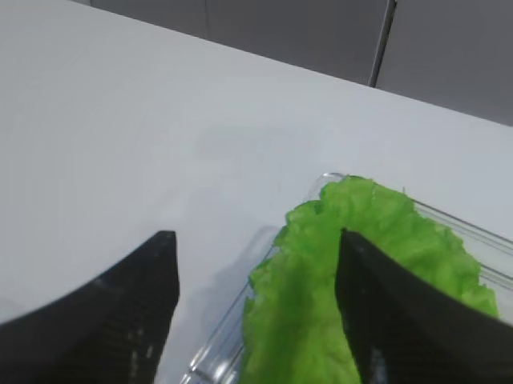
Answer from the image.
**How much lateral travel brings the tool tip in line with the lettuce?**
13 millimetres right

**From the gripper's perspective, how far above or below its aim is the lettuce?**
36 millimetres down

